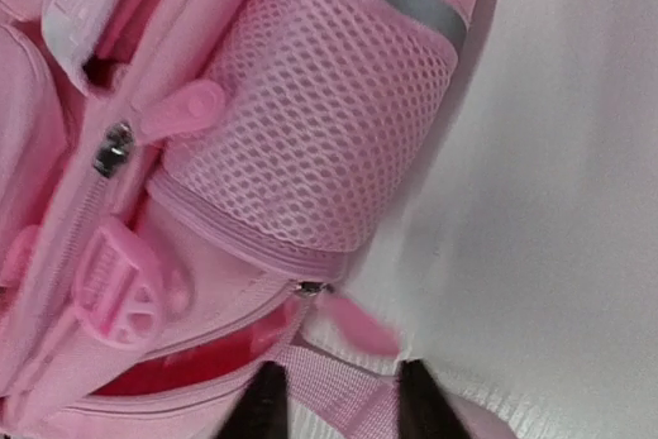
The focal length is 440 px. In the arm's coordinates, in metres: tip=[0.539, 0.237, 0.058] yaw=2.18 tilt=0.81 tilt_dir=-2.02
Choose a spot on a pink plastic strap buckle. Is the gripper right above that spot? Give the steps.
Pink plastic strap buckle: pixel (119, 289)
Going straight down, the gripper lands at: (427, 336)
Gap right in the image ~ -0.080 m
Gap up in the image ~ 0.015 m
Image right, in the arm's axes = (cos(yaw), sin(yaw)) = (cos(2.18), sin(2.18)) = (-0.572, 0.820)
Image up, in the arm's axes = (-sin(yaw), cos(yaw)) = (-0.820, -0.572)
Move = gap right * image right + gap up * image up = -0.080 * (-0.572, 0.820) + 0.015 * (-0.820, -0.572) = (0.033, -0.074) m
New position = tip + move = (0.539, 0.237) + (0.033, -0.074) = (0.572, 0.163) m
Length of the move = sqrt(0.033**2 + (-0.074)**2) = 0.081 m
Lined up (within 0.02 m)? 0.081 >= 0.02, so no
